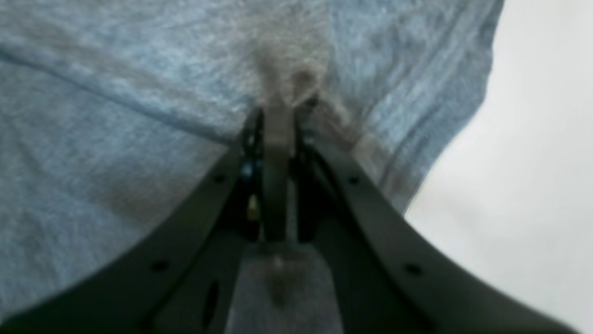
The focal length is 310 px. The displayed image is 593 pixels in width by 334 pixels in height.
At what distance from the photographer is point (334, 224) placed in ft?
0.270

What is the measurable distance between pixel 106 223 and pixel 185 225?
0.098m

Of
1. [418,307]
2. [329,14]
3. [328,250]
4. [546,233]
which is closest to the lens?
[418,307]

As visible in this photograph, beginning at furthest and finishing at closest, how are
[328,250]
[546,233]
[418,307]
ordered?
[546,233] > [328,250] > [418,307]

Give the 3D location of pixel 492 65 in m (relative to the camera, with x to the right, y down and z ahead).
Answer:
(0.098, -0.051, 0.155)

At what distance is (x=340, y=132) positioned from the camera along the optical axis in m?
0.135

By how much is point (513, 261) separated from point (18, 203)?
0.261 m

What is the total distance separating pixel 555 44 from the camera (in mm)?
153

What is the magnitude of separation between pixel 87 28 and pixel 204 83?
57 millimetres

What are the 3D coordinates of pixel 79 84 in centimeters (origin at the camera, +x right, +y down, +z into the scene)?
(-9.5, -3.6, 13.0)

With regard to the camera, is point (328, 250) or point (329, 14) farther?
point (329, 14)

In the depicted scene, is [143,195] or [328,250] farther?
[143,195]

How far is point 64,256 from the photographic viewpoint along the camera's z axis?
142 millimetres

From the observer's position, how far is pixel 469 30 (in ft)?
0.480

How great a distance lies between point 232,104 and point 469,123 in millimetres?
122

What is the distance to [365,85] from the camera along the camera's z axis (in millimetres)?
135

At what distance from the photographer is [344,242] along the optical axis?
7.6 cm

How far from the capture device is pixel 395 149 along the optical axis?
0.140 meters

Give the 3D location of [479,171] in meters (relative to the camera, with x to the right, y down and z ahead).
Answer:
(0.098, 0.002, 0.169)

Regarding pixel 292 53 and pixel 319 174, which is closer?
pixel 319 174

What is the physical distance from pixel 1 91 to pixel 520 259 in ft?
0.919

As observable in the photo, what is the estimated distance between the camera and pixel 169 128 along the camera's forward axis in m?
0.135

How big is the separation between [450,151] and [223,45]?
4.97 inches
